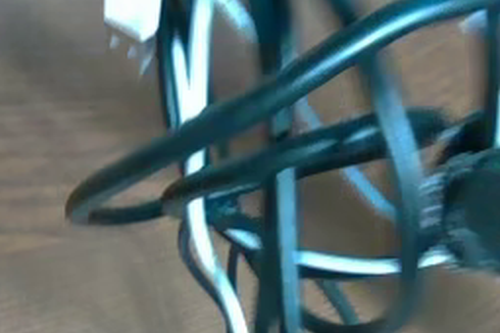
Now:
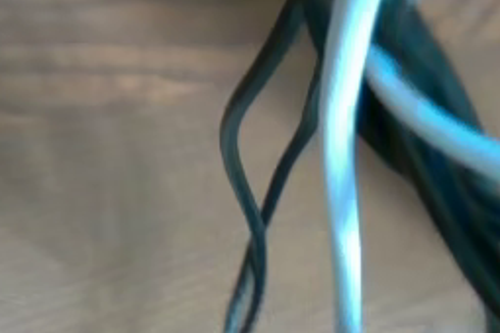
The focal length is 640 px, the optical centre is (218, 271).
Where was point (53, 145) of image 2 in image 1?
[81, 258]
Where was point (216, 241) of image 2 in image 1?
[215, 330]
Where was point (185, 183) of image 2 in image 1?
[187, 283]
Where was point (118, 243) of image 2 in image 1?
out of view
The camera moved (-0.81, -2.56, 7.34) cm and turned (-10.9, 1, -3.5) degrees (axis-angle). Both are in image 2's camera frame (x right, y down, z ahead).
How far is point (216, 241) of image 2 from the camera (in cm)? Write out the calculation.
Same point in image 1: (215, 330)
Lens distortion: small
Corrected for the turn = (215, 330) rotated by (10.9, -1, 3.5) degrees = (204, 207)
Disparity in y = 207 - 241 = -34 px
Pixels from centre = 207 - 271 = -64 px
Depth = (focal length * move down - pixels from centre * move ahead) / disparity = (640 * (-2.56) - (-64) * 7.34) / (-34) = (-1638.4 - (-469.76)) / (-34) = -1168.64 / (-34) = 34.4 cm
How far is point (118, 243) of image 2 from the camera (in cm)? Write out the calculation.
Same point in image 1: out of view, so can't triangulate
Estimated depth ≈ 31.5 cm
